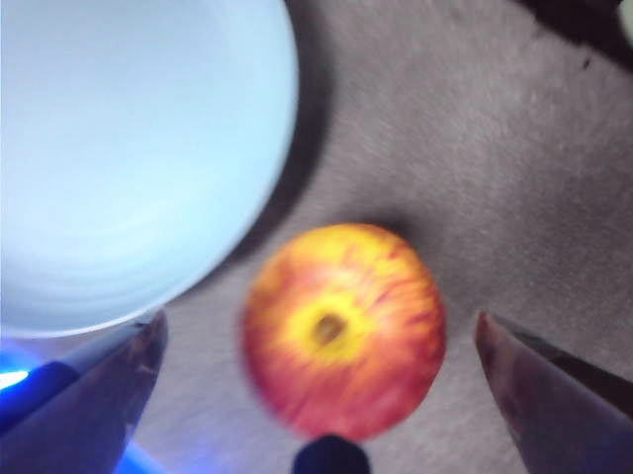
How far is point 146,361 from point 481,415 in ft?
0.47

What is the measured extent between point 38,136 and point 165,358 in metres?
0.15

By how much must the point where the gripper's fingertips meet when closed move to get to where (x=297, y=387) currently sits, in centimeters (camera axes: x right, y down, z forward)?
(-0.8, 2.0, -0.1)

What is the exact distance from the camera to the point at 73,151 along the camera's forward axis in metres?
0.20

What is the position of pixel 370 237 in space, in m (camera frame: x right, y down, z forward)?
(0.014, 0.001, 0.139)

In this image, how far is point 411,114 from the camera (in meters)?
0.20

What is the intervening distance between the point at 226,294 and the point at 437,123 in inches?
4.72

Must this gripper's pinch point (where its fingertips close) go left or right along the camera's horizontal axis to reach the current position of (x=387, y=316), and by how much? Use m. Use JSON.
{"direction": "right", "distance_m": 0.019}

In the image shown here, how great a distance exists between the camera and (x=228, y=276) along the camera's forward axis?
0.651ft

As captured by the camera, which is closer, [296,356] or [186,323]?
[296,356]

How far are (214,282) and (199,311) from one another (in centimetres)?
1.4

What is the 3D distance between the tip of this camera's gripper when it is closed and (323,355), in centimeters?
1.1

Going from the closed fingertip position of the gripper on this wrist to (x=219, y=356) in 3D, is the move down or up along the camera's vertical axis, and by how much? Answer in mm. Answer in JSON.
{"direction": "down", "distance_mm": 28}

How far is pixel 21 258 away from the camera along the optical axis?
0.20 metres

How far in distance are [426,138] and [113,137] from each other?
0.14m

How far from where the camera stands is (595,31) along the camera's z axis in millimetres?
184

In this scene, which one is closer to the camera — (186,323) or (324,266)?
(324,266)

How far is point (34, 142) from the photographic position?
0.20 metres

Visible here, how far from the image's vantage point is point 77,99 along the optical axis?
0.20 m

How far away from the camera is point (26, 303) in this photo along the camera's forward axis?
190 millimetres

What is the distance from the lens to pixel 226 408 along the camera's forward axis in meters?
0.20

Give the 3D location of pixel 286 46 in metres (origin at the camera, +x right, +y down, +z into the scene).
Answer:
(-0.015, -0.076, 0.180)

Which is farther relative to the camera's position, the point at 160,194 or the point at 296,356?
the point at 160,194

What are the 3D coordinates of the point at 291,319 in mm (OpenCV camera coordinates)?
(-10, 26, 137)

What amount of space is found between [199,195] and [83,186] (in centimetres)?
5.3
